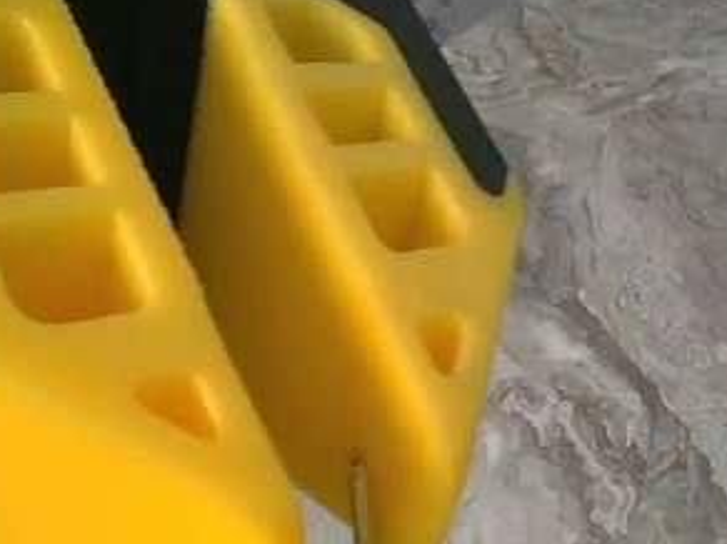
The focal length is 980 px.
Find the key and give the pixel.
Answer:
(363,520)

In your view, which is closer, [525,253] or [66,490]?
[66,490]

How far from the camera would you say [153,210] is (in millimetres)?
84

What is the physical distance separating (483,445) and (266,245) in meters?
0.38

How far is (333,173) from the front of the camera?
95 millimetres

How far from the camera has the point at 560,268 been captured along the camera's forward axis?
0.52 m

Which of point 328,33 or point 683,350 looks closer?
point 328,33

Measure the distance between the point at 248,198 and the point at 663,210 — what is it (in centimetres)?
45.1

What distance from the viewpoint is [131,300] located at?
8.2cm

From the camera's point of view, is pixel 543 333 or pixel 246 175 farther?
pixel 543 333

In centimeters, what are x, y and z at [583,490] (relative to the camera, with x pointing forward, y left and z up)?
(42.7, -9.6, -9.6)

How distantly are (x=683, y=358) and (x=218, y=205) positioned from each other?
1.259 ft

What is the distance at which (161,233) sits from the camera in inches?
3.29

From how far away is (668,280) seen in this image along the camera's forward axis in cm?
48.7

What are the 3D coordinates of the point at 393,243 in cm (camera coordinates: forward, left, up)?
(10.2, -0.3, 0.3)

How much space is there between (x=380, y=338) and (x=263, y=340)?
0.071ft

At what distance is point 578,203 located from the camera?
55.0 centimetres

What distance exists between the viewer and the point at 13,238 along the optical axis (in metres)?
0.08
